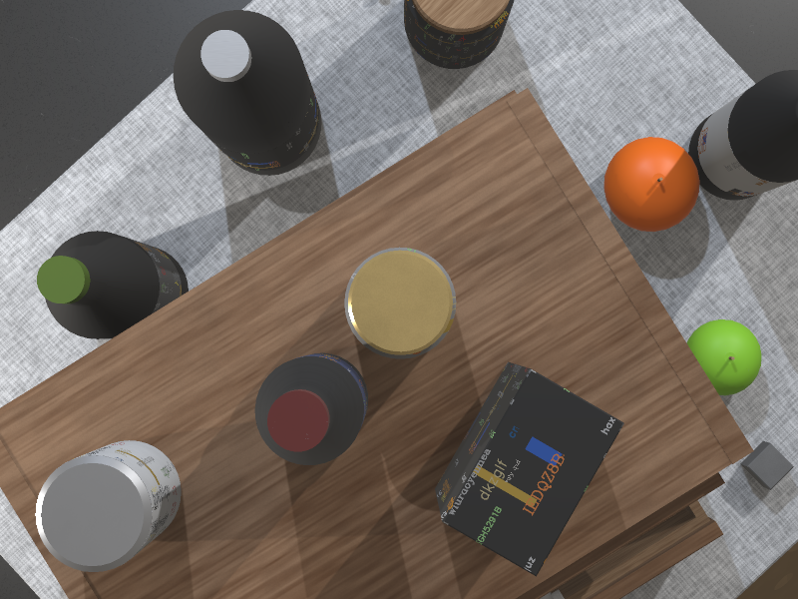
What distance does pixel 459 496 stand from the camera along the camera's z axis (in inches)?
31.69

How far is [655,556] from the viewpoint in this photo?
1.167 meters

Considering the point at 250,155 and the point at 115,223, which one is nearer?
the point at 250,155

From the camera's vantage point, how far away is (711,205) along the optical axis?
1.248 m

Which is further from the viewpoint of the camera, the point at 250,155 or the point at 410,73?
the point at 410,73

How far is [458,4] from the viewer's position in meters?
1.105

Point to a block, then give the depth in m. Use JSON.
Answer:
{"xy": [767, 465], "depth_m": 1.217}

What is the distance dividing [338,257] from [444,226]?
7.1 centimetres

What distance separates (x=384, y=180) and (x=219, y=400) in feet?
0.583

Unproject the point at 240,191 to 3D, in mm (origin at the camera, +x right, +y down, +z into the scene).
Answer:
(-130, -89, 1249)

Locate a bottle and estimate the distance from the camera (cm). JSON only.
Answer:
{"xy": [248, 91], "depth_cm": 97.4}

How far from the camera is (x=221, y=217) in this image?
124.8cm

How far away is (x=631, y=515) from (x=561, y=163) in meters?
0.232

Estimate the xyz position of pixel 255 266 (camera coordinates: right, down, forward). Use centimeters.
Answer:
(-9.2, -2.2, 97.8)

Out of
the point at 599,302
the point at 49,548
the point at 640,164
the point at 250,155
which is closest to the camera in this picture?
the point at 49,548

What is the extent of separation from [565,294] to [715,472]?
0.493 ft

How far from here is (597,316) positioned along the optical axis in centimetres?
97.7

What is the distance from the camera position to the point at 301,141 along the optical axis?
1.150 meters

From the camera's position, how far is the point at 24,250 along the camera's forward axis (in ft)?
4.094
